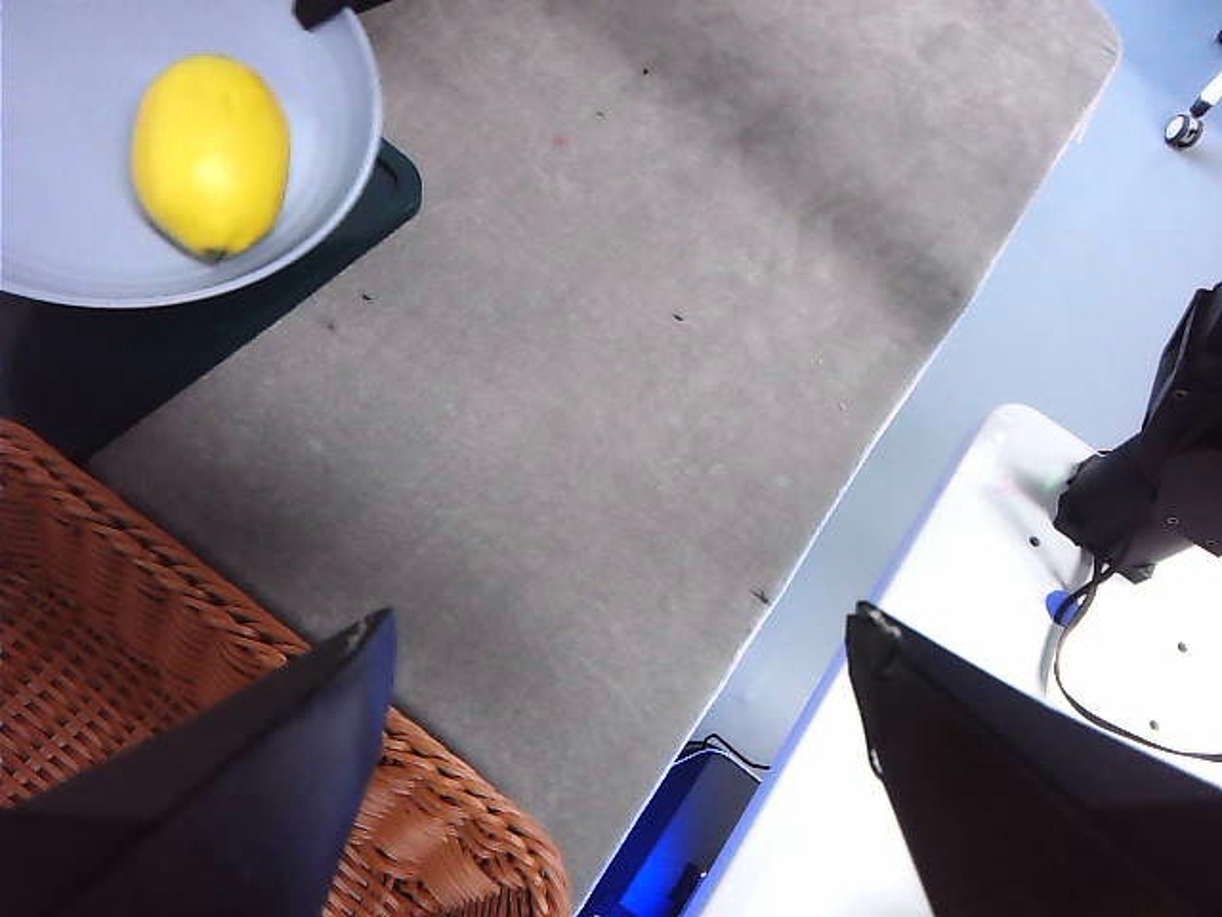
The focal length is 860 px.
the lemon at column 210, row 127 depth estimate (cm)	38
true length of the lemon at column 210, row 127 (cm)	9
